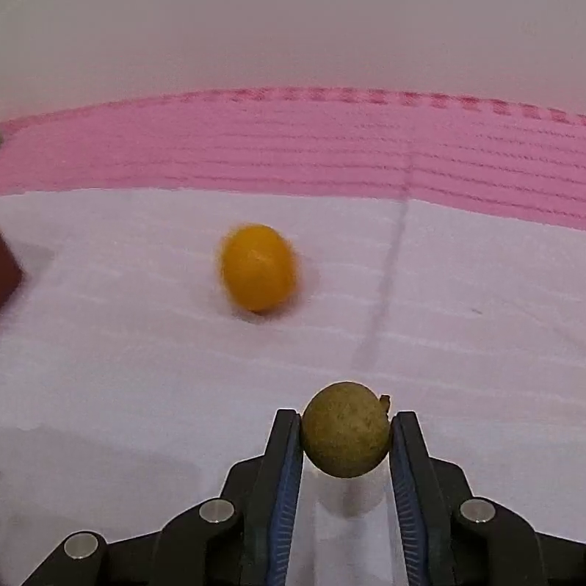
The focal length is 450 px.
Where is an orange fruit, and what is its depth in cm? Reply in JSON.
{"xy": [259, 269], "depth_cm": 19.0}
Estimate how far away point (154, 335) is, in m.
0.200
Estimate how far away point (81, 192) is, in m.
0.289
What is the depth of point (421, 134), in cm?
30.7
